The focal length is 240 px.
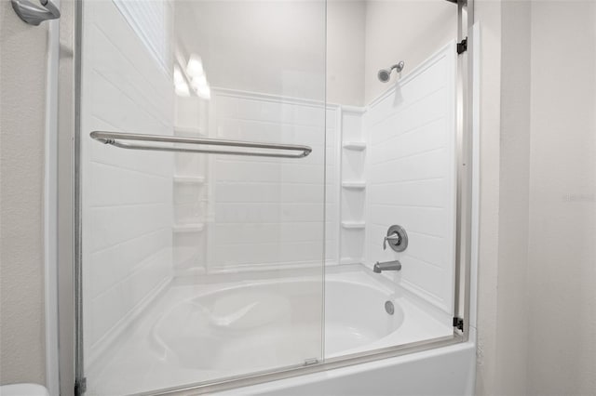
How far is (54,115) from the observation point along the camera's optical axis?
0.65 m

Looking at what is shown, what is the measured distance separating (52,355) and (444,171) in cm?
156

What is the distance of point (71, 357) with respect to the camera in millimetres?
681

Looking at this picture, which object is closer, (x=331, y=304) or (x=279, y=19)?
(x=279, y=19)

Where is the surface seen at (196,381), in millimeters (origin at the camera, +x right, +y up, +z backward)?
(-319, -581, -761)

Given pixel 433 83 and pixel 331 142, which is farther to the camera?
pixel 331 142

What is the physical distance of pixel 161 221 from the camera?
898 millimetres

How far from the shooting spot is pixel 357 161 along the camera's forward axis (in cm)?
186

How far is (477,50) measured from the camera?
102 centimetres

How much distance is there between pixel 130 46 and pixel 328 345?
1.72 m

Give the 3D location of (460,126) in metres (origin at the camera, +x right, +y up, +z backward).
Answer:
(0.72, 0.32, -1.07)

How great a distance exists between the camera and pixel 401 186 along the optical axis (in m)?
1.49

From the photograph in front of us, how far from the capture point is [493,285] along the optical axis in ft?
3.11

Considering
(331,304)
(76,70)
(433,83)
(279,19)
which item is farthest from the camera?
(331,304)

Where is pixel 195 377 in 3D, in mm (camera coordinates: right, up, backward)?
(-328, -574, -768)

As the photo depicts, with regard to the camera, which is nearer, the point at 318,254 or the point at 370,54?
the point at 318,254

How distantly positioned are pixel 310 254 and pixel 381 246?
0.87 metres

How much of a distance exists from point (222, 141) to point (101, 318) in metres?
0.69

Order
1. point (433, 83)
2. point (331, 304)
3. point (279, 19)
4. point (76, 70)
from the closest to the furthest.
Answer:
point (76, 70) → point (279, 19) → point (433, 83) → point (331, 304)

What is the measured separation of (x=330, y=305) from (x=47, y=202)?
4.93ft

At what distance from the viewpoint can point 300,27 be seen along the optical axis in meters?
1.01

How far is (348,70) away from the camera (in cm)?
188

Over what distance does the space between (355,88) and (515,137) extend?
1196mm
